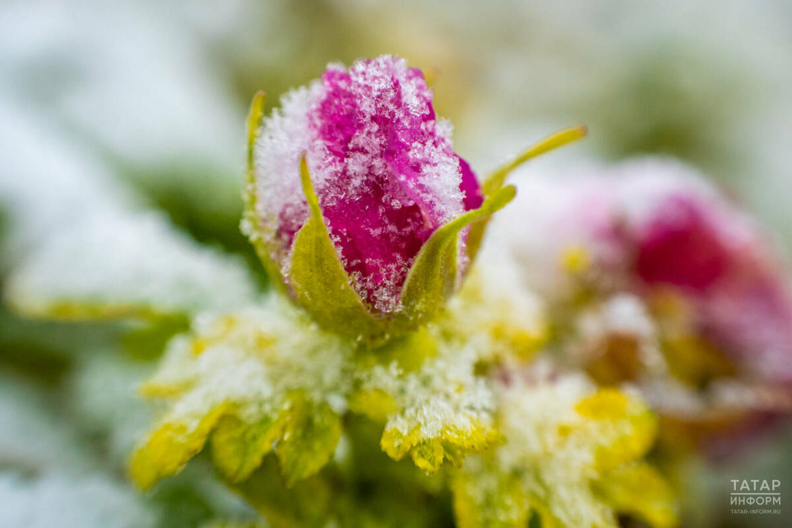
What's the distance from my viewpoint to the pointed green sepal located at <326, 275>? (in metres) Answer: 0.075 m.
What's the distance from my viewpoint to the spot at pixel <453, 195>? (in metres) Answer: 0.075 m.
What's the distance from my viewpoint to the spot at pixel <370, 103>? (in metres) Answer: 0.075 m.
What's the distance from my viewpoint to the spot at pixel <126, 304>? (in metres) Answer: 0.106 m.
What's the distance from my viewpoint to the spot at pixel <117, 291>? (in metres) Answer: 0.108 m.
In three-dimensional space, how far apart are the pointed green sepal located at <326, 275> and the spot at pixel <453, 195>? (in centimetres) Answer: 1.3 cm.
